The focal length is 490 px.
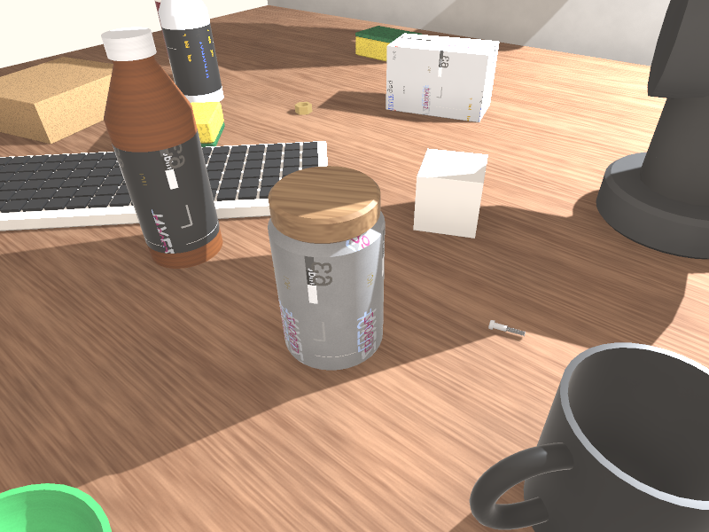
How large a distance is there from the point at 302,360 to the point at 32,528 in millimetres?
153

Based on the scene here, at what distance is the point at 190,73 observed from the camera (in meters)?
0.646

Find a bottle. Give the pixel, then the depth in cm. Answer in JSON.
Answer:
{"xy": [159, 153], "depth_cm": 33.4}

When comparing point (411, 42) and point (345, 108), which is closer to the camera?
point (411, 42)

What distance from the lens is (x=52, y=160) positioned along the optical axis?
1.681 ft

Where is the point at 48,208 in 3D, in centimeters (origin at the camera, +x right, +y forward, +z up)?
(-27.2, 43.9, 5.1)

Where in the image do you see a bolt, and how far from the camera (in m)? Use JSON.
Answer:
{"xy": [505, 328], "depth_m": 0.327}

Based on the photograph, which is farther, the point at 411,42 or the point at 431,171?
the point at 411,42

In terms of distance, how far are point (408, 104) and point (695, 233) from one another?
0.370 meters

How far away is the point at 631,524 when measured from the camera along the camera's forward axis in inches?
7.00

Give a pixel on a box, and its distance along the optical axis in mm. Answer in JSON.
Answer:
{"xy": [440, 75], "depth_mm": 595}

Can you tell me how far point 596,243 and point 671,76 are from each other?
0.432 ft

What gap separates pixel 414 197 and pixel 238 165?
0.178m

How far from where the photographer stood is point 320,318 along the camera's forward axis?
0.274 m

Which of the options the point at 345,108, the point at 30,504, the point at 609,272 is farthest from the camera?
the point at 345,108

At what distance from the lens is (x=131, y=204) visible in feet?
1.451

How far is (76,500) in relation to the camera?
22.5 cm

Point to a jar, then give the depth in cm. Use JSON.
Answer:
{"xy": [329, 264], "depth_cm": 25.0}

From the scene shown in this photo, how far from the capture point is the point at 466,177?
391 millimetres

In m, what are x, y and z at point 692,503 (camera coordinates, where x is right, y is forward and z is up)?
(0.111, 0.163, -0.078)

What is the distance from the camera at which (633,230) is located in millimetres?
401
